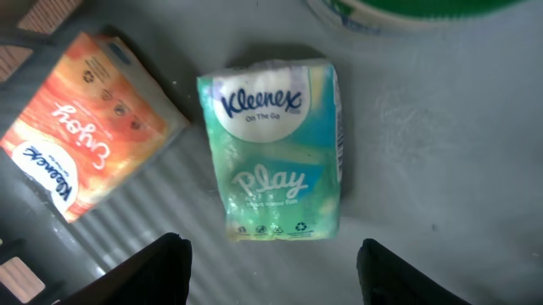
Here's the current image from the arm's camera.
Query: If one sentence says the orange tissue pack at pixel (100, 119) is not left of centre and another says the orange tissue pack at pixel (100, 119) is not right of centre, which sentence is wrong, the first or the second?
Result: the first
Query: In a horizontally mirrored copy of this shot, the Kleenex pack at pixel (270, 102) sits on which side of the orange tissue pack at pixel (100, 119), left or right?
Result: left
